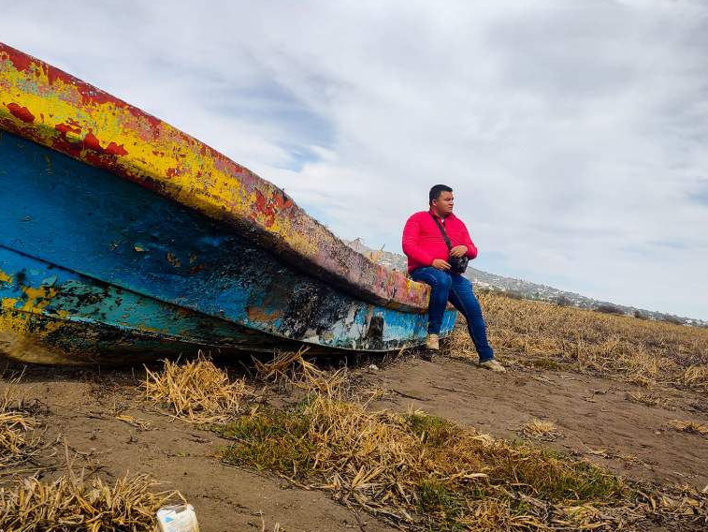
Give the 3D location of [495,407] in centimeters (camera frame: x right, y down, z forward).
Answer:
(94, 95, 363)

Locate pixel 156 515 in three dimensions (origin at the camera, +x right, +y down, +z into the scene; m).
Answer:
(-0.56, 0.70, 1.44)

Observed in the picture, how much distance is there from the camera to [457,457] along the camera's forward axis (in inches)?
93.4

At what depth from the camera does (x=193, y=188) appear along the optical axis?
234 centimetres

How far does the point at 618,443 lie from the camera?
10.9ft

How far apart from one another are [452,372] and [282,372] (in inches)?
77.3

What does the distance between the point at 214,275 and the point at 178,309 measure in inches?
10.4

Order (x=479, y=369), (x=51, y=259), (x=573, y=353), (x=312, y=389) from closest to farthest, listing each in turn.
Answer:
(x=51, y=259), (x=312, y=389), (x=479, y=369), (x=573, y=353)

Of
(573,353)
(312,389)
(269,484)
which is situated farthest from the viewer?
(573,353)

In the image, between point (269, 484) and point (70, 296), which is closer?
point (269, 484)

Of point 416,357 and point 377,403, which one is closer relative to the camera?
point 377,403

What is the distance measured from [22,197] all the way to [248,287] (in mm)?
1193

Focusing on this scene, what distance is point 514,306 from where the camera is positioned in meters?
12.3

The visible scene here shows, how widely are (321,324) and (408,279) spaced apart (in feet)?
4.74

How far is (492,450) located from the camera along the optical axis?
100 inches

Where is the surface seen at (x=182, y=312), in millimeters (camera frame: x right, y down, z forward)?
(-921, 248, 2722)

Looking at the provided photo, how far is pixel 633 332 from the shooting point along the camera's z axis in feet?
39.3

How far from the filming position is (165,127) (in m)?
2.30

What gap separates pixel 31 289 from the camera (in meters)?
2.32

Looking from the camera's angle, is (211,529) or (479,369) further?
(479,369)

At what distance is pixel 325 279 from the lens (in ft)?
10.9

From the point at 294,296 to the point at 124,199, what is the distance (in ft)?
4.00

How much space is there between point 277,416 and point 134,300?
0.93m
